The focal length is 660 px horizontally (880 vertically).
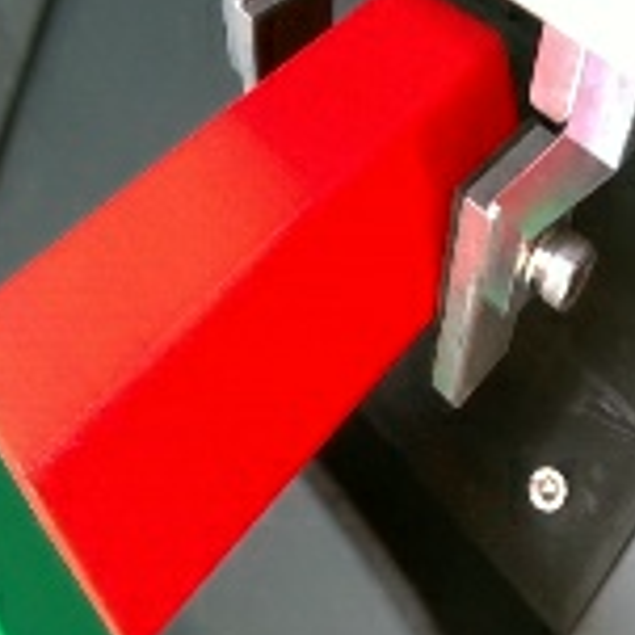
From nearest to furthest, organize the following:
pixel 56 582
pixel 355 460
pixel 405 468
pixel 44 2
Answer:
pixel 355 460 → pixel 405 468 → pixel 56 582 → pixel 44 2

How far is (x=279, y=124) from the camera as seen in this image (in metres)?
0.127

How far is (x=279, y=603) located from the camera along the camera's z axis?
0.796 ft

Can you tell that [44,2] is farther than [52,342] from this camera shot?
Yes

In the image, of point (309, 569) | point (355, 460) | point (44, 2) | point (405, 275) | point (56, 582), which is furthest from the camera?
point (44, 2)

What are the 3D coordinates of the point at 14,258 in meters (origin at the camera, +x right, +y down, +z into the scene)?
(-0.160, -0.023, 0.353)

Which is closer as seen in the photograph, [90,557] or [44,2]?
[90,557]

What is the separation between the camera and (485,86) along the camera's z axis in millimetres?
134

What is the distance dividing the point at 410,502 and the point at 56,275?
0.116 m

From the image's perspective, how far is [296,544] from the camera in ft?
0.790

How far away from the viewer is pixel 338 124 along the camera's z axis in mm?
125

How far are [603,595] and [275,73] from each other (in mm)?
139

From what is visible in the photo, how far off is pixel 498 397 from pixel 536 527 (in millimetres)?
31

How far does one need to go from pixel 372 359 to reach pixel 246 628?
15.3cm

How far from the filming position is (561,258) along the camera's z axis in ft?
0.372

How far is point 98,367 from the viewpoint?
9.8 centimetres

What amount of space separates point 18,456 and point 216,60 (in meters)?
0.215

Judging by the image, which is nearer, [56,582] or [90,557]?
[90,557]

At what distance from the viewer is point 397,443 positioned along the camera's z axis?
21.4cm

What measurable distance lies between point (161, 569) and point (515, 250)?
7.3cm

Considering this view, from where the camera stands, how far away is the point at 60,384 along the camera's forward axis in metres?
0.098

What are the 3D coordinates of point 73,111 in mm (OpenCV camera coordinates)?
(-121, -76, 335)

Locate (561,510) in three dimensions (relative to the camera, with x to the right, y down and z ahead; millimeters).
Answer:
(70, 41, 184)
